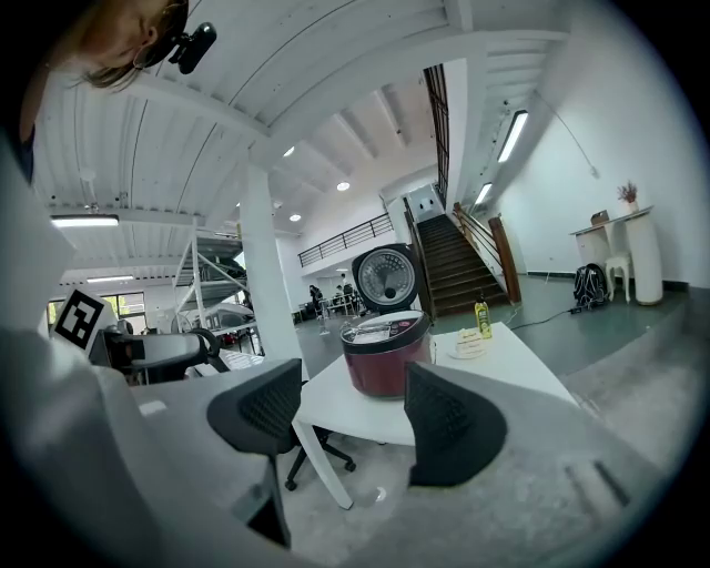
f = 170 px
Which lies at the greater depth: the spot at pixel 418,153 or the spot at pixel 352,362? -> The spot at pixel 418,153.
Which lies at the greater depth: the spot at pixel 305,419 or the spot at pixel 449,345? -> The spot at pixel 449,345.
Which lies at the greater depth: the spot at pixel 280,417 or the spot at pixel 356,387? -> The spot at pixel 356,387.
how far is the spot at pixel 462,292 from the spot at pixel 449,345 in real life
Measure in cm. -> 256 centimetres.
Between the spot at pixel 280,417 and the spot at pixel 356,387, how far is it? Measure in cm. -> 41 centimetres.
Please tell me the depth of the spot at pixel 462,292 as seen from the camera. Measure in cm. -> 265 centimetres.
